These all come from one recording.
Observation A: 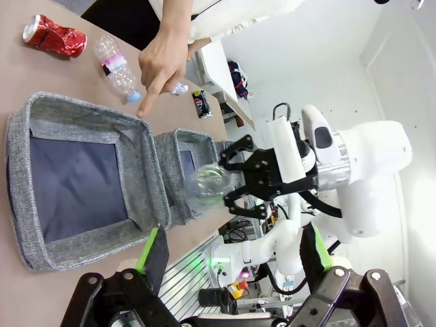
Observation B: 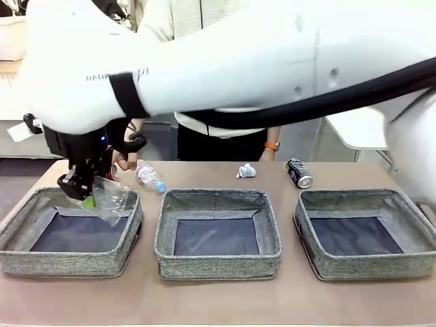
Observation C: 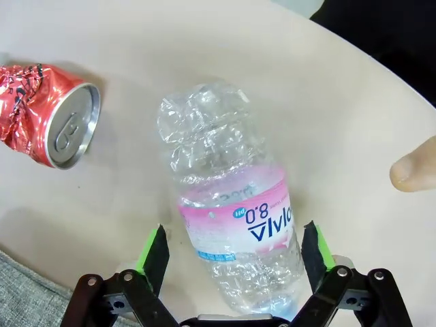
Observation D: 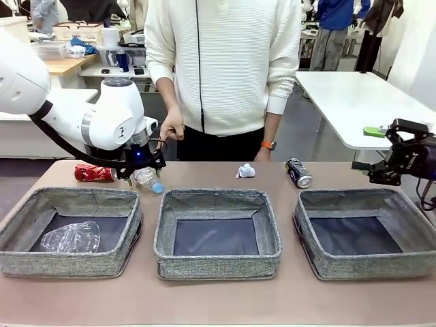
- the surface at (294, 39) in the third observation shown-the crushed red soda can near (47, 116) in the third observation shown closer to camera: the crushed red soda can near (47, 116) in the third observation shown
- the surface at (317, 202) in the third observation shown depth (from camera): 0.16 m
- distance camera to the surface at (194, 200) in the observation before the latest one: 0.12 m
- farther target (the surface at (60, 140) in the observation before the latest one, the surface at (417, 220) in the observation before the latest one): the surface at (417, 220) in the observation before the latest one
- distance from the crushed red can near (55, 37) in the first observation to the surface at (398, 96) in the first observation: 3.28 m
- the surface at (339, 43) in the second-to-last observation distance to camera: 0.14 m
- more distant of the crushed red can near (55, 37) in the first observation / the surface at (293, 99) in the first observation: the surface at (293, 99) in the first observation
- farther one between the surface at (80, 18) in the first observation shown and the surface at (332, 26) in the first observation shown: the surface at (332, 26) in the first observation shown
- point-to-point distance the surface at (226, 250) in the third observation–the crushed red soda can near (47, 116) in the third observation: 0.11 m
